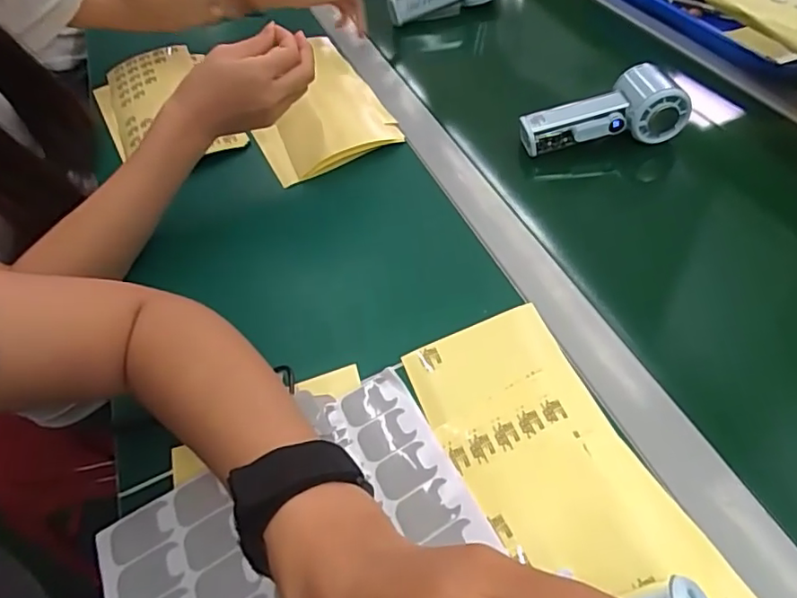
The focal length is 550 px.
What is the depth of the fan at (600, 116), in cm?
53.3
